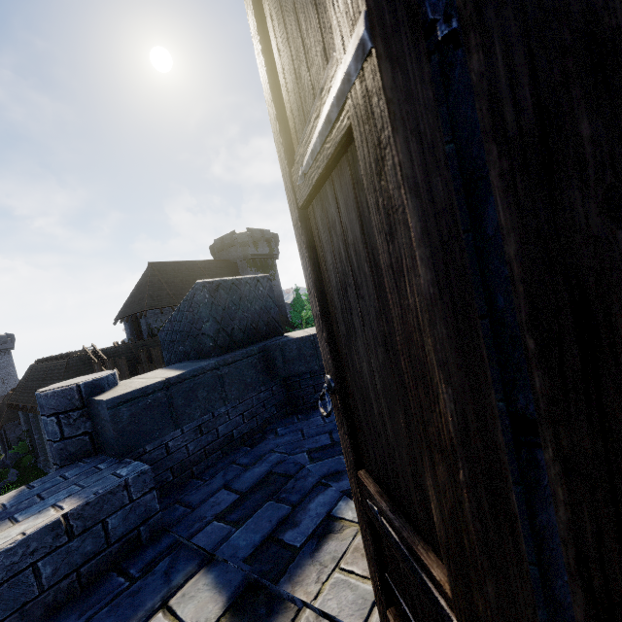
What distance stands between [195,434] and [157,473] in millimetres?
473

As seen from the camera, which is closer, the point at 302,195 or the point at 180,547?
the point at 302,195

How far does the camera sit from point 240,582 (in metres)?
1.81

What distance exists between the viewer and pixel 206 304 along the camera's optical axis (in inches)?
154

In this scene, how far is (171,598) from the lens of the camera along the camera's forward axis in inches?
71.2

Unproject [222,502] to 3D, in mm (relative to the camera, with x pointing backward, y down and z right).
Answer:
(-2615, 1614, -748)

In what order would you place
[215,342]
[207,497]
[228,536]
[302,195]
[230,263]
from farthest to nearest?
[230,263], [215,342], [207,497], [228,536], [302,195]

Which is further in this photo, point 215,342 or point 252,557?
point 215,342

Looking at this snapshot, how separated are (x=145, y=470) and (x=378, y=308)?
2521mm

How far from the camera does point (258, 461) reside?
320cm

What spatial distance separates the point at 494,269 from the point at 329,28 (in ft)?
2.09

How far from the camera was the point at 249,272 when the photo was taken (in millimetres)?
42969

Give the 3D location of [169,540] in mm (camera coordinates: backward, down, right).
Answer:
(-2289, 1692, -1041)

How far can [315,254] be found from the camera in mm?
1149

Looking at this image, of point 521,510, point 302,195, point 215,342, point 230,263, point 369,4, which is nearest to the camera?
point 369,4

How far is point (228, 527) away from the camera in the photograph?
7.50 feet

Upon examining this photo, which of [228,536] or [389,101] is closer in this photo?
[389,101]

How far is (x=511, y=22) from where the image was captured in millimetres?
454

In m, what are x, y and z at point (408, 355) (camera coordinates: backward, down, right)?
(-0.60, 0.08, 0.19)

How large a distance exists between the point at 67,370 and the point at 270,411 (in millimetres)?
26710

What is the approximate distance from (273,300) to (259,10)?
12.8ft

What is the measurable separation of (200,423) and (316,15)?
3419 millimetres

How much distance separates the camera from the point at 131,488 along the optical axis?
232cm
